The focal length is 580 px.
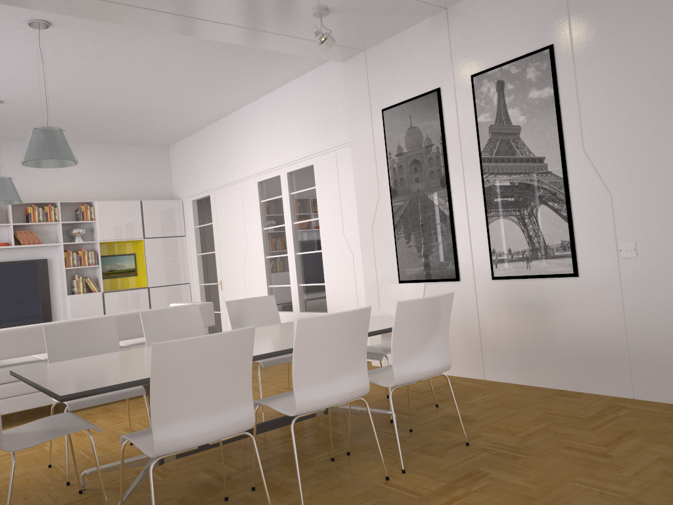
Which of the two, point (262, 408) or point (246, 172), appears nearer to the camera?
point (262, 408)

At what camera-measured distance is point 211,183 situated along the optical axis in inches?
369

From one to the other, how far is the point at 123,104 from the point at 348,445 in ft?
19.7

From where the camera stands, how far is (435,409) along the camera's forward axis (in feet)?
14.2

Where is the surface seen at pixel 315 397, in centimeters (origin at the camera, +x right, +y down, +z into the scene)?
(-10, 77, 285)

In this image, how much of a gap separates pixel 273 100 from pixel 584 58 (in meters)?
4.47

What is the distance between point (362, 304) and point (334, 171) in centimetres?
159

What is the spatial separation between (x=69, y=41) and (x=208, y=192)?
408 cm

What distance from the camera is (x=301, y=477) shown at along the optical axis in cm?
324

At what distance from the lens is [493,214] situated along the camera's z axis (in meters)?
4.94

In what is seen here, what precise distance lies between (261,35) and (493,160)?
243cm

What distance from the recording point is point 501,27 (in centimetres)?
479

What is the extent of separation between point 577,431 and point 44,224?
323 inches

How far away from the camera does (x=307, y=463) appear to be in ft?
11.3

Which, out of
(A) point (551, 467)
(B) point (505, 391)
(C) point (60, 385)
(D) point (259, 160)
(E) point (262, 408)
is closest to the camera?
(C) point (60, 385)

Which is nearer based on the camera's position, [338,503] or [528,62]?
[338,503]

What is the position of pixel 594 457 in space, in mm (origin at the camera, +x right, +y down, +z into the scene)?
(1376, 1161, 3108)

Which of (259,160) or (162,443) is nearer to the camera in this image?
(162,443)

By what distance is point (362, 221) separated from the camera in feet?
20.6

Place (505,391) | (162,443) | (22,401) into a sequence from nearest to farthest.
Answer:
(162,443) → (505,391) → (22,401)

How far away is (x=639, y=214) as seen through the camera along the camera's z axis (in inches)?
158

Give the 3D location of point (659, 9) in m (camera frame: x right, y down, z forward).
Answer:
(2.13, -1.52, 3.84)

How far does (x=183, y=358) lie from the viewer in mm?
2395
